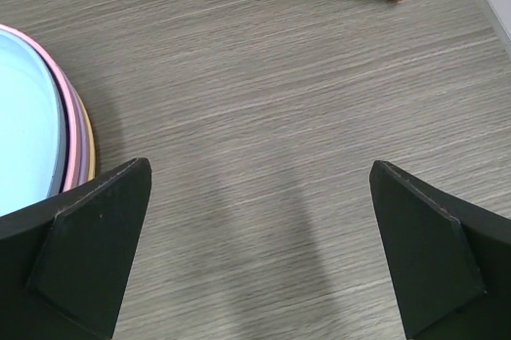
[request] teleop check: sideways distance from claw to the light blue plate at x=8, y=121? (Unit: cm) Round it.
[reply] left 15 centimetres
[request] What's the approach-axis offset to the light blue plate from the fingertips? (Unit: cm) Round it.
[reply] ~7 centimetres
